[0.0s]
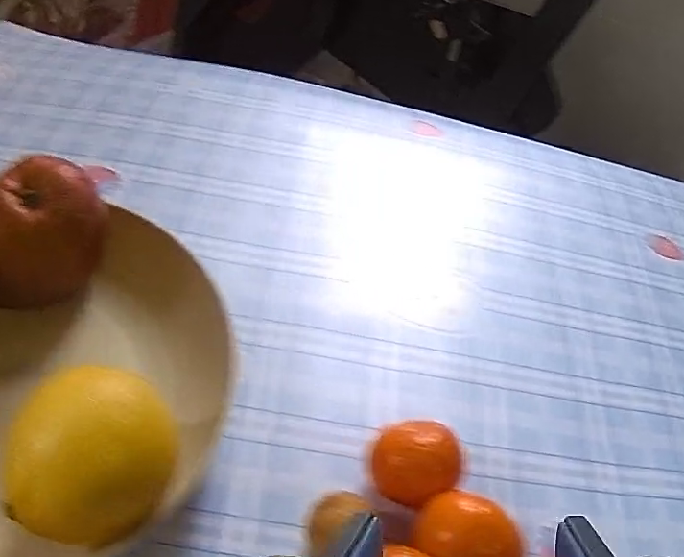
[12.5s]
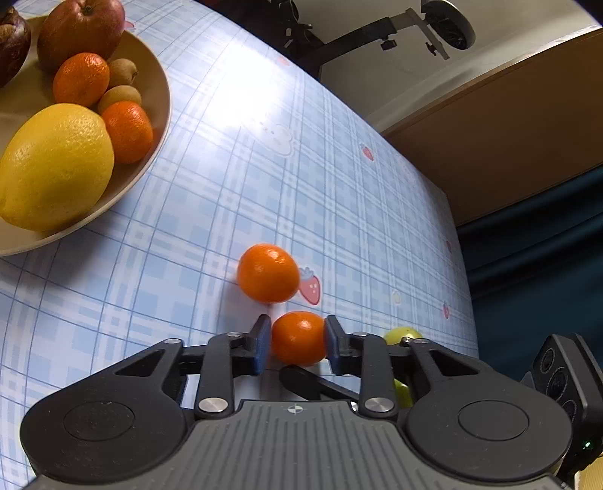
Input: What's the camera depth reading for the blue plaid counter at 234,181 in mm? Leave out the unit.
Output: 192
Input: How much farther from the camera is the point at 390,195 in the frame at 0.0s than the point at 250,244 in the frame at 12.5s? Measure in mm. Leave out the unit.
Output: 225
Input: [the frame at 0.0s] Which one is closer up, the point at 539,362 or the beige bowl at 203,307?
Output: beige bowl at 203,307
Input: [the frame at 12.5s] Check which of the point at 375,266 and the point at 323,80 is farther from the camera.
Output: point at 323,80
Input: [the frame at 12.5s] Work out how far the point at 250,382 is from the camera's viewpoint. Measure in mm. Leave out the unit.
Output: 153
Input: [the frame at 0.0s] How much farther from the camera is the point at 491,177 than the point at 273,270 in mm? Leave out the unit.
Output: 103
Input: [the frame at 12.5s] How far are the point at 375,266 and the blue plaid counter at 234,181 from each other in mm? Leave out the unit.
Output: 169
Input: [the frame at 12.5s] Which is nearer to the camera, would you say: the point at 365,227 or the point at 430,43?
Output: point at 365,227
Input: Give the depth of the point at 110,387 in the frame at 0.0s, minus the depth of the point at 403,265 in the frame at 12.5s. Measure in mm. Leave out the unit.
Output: -110
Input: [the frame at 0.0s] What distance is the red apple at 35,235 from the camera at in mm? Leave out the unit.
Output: 263
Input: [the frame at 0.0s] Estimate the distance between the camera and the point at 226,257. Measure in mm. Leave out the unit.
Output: 347
